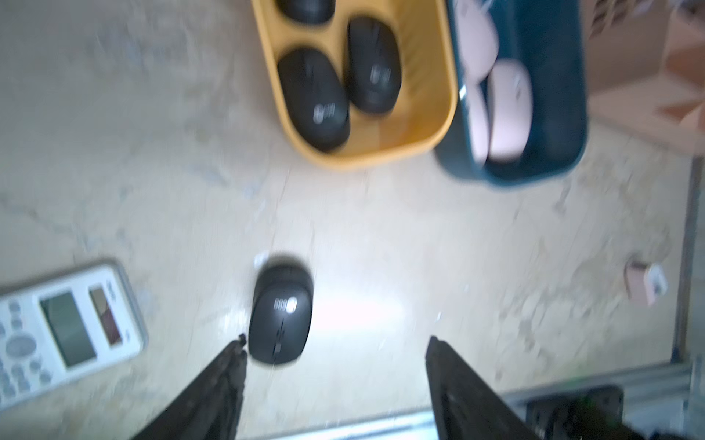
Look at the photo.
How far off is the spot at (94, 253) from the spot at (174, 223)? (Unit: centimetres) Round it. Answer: 7cm
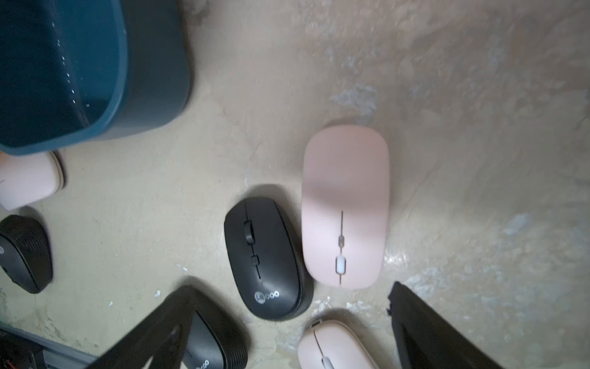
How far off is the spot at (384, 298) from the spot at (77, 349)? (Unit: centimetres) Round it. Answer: 41cm
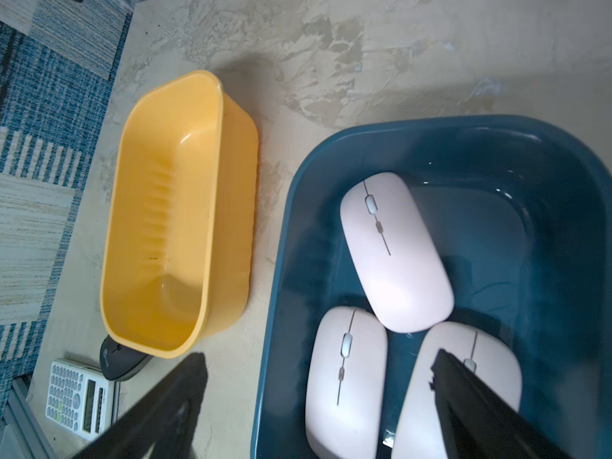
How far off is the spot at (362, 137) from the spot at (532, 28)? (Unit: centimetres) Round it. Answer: 15cm
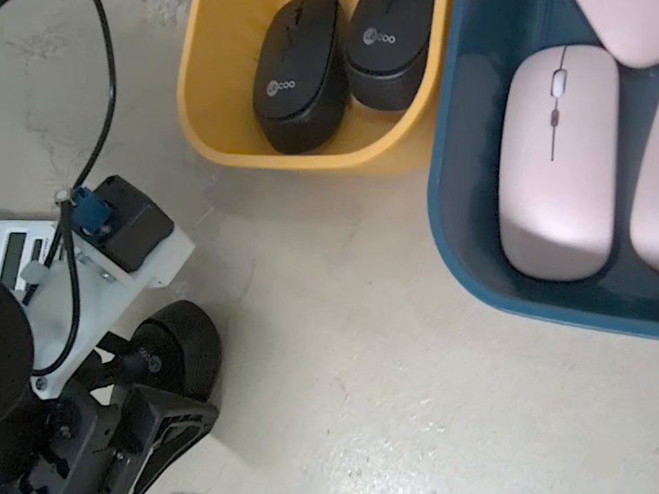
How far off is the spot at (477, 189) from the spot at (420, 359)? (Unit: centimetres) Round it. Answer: 10cm
